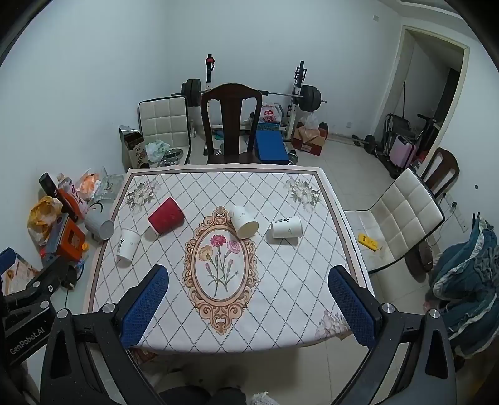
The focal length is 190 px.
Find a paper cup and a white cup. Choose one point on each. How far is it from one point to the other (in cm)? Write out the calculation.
Paper cup: pixel (286, 226), depth ≈ 57.0 cm
White cup: pixel (245, 224), depth ≈ 55.4 cm
Difference across the image ≈ 12.5 cm
Depth difference = 57.0 − 55.4 = 1.6 cm
Straight-line distance = √(difference across the image² + depth difference²) = √(12.5² + 1.6²) = 12.6 cm
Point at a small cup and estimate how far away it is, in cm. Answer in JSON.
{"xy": [97, 222], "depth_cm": 50.2}
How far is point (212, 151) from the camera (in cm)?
140.0
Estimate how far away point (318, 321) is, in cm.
44.1
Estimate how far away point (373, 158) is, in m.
2.445
